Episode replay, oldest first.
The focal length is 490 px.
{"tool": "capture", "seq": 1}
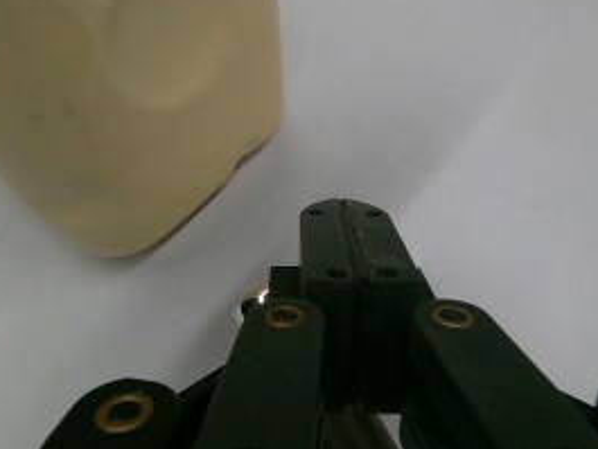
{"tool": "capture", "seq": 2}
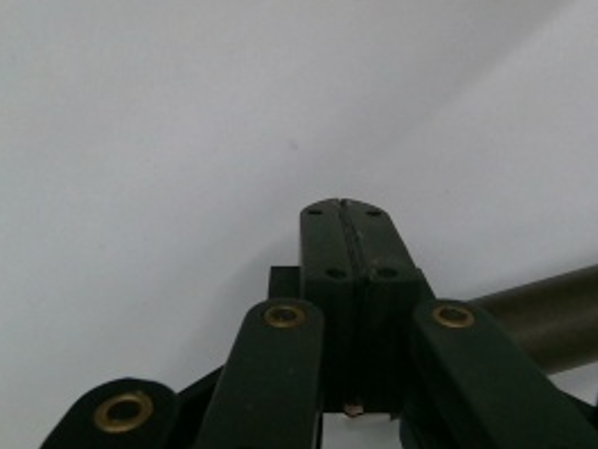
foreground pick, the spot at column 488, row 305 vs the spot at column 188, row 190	spot at column 488, row 305
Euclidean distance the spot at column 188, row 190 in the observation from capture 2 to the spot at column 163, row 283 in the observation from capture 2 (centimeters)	3
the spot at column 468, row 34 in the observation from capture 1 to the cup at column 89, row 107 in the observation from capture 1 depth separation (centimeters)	9
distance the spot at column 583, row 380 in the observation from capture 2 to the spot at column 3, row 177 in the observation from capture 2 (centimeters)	16
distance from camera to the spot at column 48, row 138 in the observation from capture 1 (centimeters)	9
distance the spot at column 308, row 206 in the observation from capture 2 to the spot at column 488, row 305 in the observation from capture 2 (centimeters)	5
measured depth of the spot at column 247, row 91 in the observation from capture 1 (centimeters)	13
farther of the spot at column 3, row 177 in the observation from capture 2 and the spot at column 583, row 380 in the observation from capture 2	spot at column 3, row 177 in the observation from capture 2
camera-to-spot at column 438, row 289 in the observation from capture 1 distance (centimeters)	13
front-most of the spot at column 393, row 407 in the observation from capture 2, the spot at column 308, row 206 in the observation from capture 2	spot at column 393, row 407 in the observation from capture 2
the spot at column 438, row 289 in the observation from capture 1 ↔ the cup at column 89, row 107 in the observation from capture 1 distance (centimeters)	10
